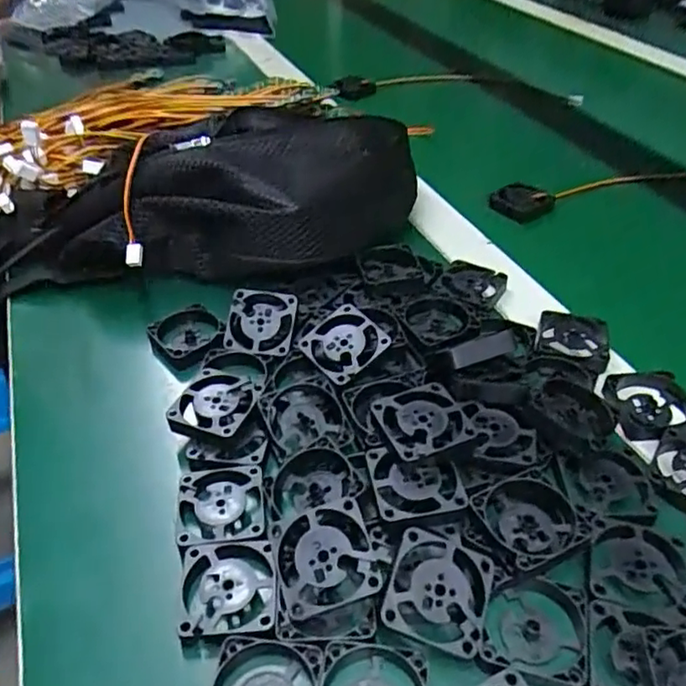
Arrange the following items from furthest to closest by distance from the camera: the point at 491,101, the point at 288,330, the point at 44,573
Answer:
the point at 491,101 > the point at 288,330 > the point at 44,573

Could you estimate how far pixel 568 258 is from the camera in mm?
522

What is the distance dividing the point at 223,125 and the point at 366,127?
0.101 meters

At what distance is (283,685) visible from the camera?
9.52 inches

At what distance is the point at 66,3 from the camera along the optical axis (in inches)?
36.04

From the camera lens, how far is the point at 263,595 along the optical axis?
264 millimetres

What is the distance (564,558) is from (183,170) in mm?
324

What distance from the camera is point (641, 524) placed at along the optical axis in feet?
0.921

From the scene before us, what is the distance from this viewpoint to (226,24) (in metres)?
0.874

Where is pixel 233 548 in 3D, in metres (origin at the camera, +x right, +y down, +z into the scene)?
(-0.048, 0.091, 0.275)

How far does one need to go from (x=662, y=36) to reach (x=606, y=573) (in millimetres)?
844

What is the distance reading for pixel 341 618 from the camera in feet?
0.849

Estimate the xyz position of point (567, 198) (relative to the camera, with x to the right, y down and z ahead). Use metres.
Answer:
(0.184, -0.119, 0.512)

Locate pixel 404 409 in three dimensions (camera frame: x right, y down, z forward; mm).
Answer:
(30, 33, 305)

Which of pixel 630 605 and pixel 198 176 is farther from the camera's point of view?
pixel 198 176

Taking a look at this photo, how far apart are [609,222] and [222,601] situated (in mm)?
429

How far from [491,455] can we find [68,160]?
1.189ft

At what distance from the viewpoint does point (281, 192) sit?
1.316 ft

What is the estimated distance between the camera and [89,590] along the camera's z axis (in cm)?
27.6

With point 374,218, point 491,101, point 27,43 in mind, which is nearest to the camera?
point 374,218

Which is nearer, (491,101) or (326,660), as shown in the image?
(326,660)

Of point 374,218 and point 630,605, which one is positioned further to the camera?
point 374,218

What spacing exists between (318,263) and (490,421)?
0.552 feet
